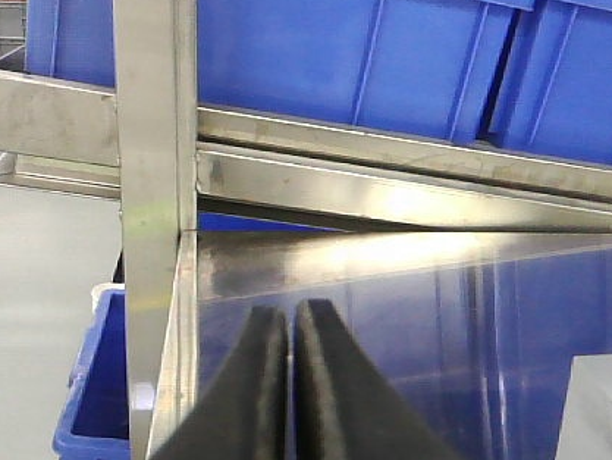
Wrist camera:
Is it the spot at pixel 325,372 or the spot at pixel 430,85 that's farther from the camera?

The farther one is the spot at pixel 430,85.

At what distance from the camera does the spot at pixel 366,187 appear?

Its depth is about 65.5 centimetres.

Compute the norm of the vector from the spot at pixel 592,216 to the spot at pixel 336,362.

My estimate is 64.8 centimetres.

If I drew a straight line from the spot at pixel 325,372 to the spot at pixel 430,85, how long would it be?

It's about 63.8 centimetres.

